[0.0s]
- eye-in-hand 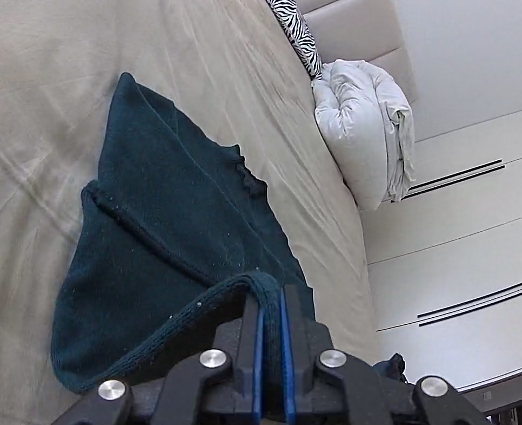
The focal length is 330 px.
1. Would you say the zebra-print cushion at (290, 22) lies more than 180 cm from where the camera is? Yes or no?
No
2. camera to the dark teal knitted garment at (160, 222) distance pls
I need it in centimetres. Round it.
Around 30 cm
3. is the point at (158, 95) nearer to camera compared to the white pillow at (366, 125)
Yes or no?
Yes
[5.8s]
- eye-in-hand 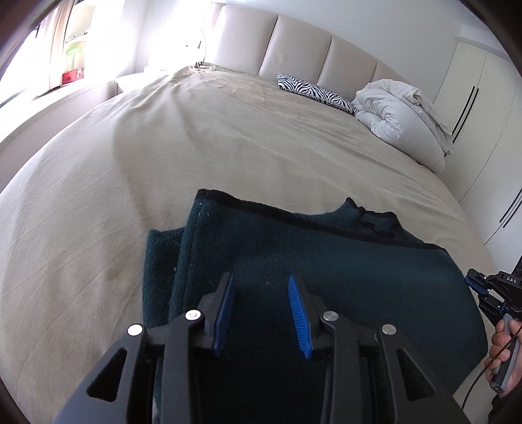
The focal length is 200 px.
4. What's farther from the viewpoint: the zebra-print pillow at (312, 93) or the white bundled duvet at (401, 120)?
The zebra-print pillow
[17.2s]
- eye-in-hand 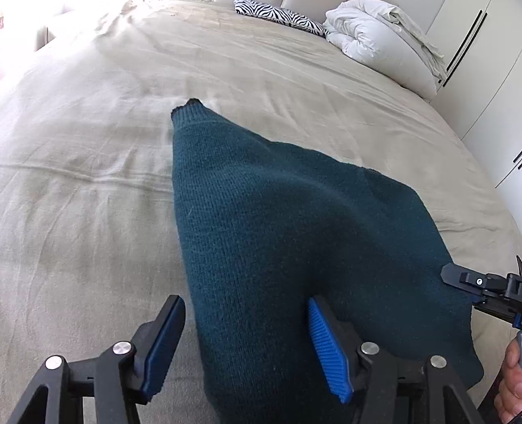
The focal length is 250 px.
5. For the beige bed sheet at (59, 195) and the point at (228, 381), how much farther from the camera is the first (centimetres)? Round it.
Around 6 cm
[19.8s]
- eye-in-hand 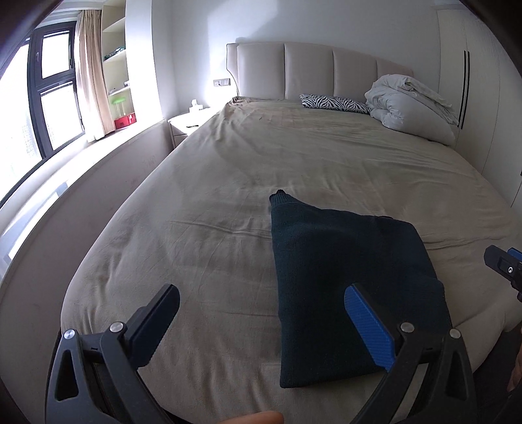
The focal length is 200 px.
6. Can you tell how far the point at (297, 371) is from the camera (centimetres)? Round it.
Around 14 cm
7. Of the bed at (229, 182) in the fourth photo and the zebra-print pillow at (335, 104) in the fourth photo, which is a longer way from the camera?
The zebra-print pillow
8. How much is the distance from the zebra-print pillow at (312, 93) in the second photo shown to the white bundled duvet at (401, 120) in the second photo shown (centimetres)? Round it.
Around 61 cm
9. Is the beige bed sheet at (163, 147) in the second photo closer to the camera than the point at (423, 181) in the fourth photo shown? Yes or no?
Yes
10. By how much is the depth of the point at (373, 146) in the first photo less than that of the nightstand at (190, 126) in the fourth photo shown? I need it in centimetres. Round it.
27 cm
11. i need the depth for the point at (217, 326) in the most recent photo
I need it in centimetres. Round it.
Around 20 cm
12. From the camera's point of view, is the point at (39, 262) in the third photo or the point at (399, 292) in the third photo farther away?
The point at (399, 292) in the third photo
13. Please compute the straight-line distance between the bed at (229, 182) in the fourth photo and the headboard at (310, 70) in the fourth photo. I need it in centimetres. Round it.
Around 165 cm
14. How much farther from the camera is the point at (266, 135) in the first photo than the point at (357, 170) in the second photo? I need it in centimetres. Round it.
32 cm
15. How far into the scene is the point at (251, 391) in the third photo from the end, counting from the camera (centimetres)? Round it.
Around 8 cm
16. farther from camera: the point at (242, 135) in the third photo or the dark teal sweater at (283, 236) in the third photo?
The point at (242, 135) in the third photo
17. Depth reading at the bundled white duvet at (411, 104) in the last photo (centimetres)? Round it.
Around 81 cm
